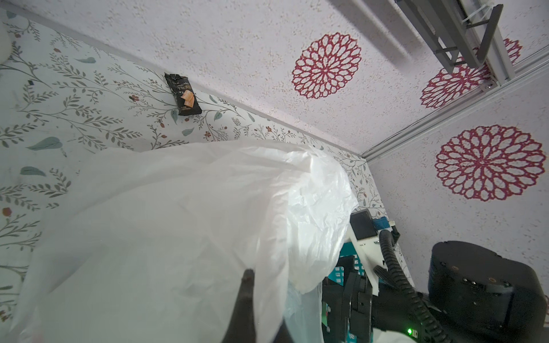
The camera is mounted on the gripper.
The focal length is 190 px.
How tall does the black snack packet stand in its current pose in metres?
Its top is 0.034 metres up.
